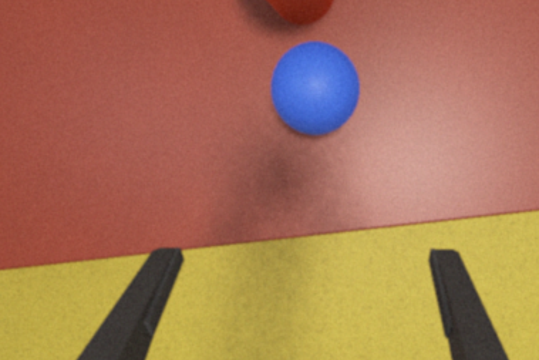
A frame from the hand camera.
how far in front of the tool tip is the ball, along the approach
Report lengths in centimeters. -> 16
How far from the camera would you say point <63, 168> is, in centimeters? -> 32
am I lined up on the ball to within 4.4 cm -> Yes.
